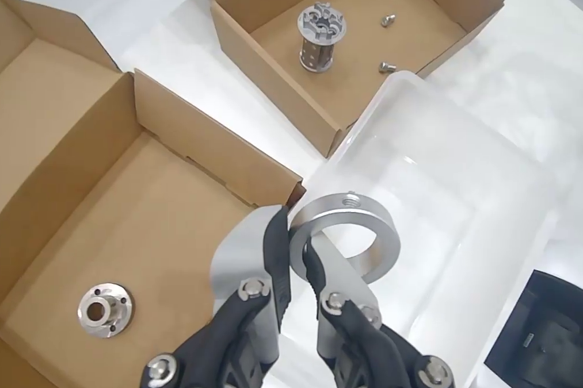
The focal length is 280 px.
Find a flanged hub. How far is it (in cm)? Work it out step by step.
Position in the image: (102, 309)
Endpoints: (77, 310), (132, 310)
Size in pixels = 132 − 77 = 55 px
Real size ≈ 5.4 cm
Depth = focal length × real size / size in pixels = 280 × 5.4 / 55 = 27.5 cm
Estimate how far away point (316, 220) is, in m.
0.125
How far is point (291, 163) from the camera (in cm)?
34.1
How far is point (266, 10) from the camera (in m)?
0.351
